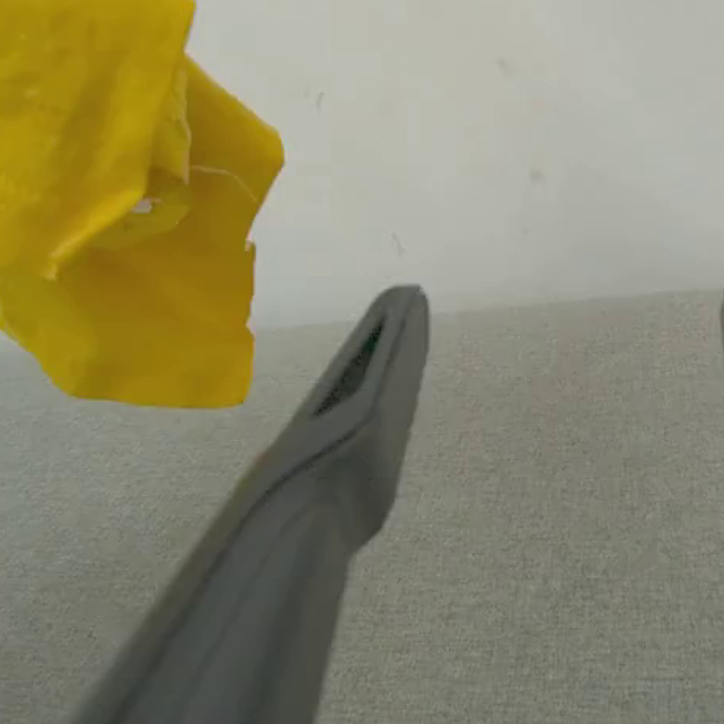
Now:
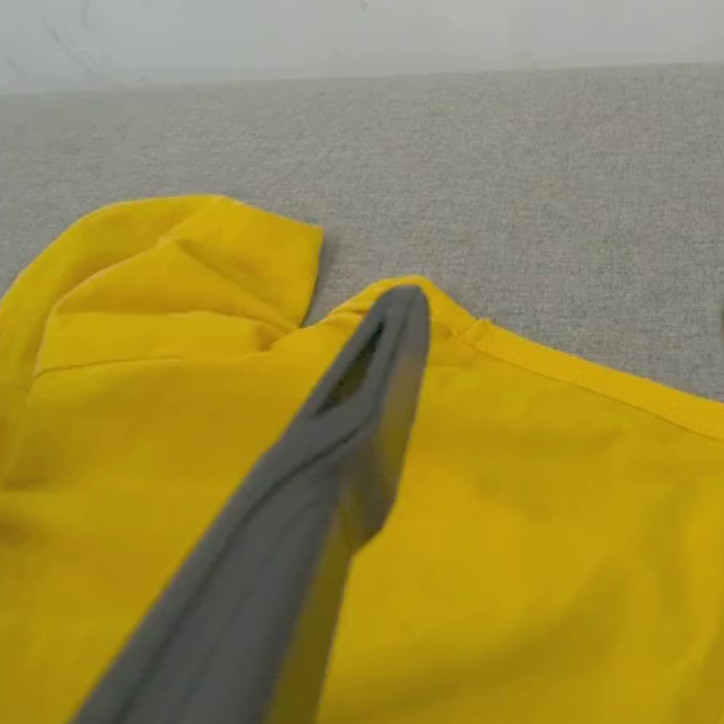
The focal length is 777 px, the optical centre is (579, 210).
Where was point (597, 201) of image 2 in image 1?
[616, 426]
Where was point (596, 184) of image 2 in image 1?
[614, 410]
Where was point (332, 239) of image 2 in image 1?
hidden
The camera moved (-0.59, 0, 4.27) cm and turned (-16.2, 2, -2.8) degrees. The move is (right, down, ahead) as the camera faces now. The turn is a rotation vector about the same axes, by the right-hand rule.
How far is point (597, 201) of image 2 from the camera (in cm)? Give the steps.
Same point in image 1: (616, 426)
Lens distortion: small
Corrected for the turn = (616, 426) rotated by (16.2, -2, 2.8) degrees = (583, 202)
Shift in x = 583 - 597 = -14 px
Pixels from centre = 583 - 579 = 4 px
Depth = (focal length * move right - pixels from centre * move ahead) / shift = (777 * (-0.59) - 4 * 4.27) / (-14) = (-458.43 - 17.08) / (-14) = -475.51 / (-14) = 34.0 cm
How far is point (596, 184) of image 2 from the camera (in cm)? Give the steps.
Same point in image 1: (614, 410)
Lens distortion: small
Corrected for the turn = (614, 410) rotated by (16.2, -2, 2.8) degrees = (582, 187)
Shift in x = 582 - 596 = -14 px
Pixels from centre = 582 - 579 = 3 px
Depth = (focal length * move right - pixels from centre * move ahead) / shift = (777 * (-0.59) - 3 * 4.27) / (-14) = (-458.43 - 12.81) / (-14) = -471.24 / (-14) = 33.7 cm
